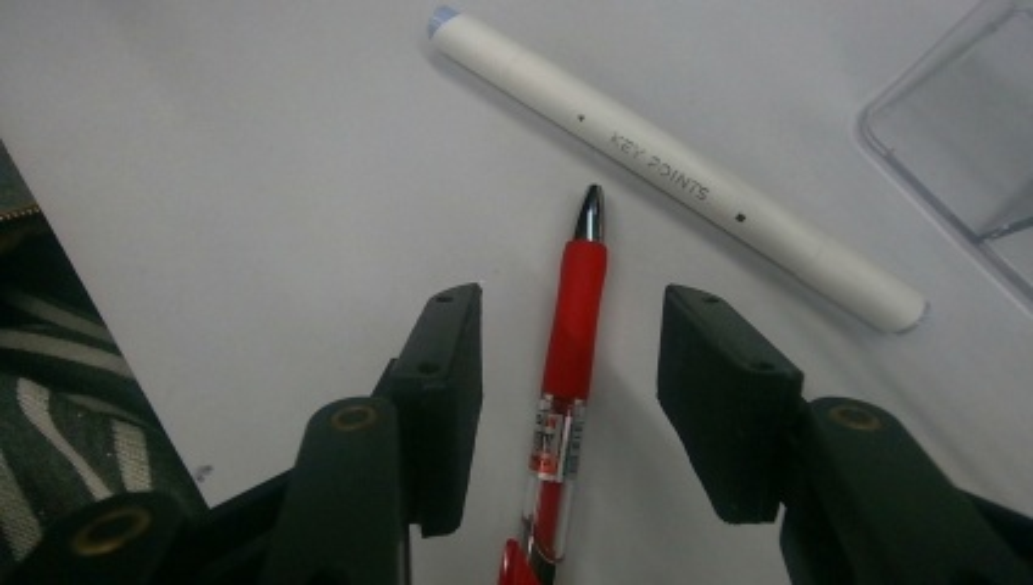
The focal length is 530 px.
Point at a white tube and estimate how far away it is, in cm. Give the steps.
Position in the image: (822, 262)
Endpoints: (663, 188), (688, 149)
Apparent span = √((688 - 663)² + (188 - 149)²) = 46 px
Actual span ≈ 1.1 cm
Depth = focal length · actual span / apparent span = 530 · 1.1 / 46 = 12.7 cm
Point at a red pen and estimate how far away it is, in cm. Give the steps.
Position in the image: (583, 269)
Endpoints: (543, 381), (587, 387)
Apparent span = √((587 - 543)² + (387 - 381)²) = 44 px
Actual span ≈ 1.1 cm
Depth = focal length · actual span / apparent span = 530 · 1.1 / 44 = 13.2 cm
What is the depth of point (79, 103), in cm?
16.2
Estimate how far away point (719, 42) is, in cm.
14.9
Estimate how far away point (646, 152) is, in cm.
13.3
